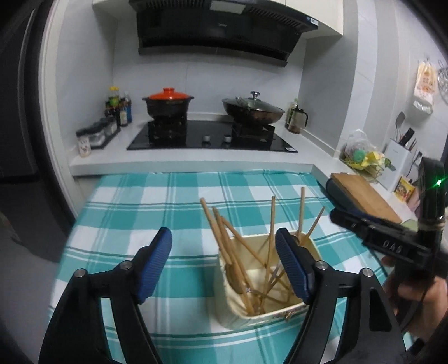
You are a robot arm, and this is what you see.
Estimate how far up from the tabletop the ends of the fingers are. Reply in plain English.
To bring its tips level with the tabletop, the hand must descend 23 cm.
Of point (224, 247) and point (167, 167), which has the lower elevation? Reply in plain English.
Of point (224, 247) and point (167, 167), point (167, 167) is lower.
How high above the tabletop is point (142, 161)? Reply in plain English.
Point (142, 161) is 5 cm above the tabletop.
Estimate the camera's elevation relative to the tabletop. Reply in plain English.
The camera is 33 cm above the tabletop.
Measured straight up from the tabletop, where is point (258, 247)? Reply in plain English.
Relative to the tabletop, the height of point (258, 247) is 10 cm.
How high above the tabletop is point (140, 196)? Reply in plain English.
Relative to the tabletop, the height of point (140, 196) is 0 cm.
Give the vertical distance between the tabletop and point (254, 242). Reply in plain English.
Measured up from the tabletop, point (254, 242) is at 11 cm.
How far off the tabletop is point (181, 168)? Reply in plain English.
Measured up from the tabletop, point (181, 168) is at 2 cm.
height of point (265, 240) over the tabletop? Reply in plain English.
Relative to the tabletop, the height of point (265, 240) is 11 cm.
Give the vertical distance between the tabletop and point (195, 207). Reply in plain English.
Relative to the tabletop, the height of point (195, 207) is 0 cm.
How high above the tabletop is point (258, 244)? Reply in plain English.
Relative to the tabletop, the height of point (258, 244) is 11 cm.
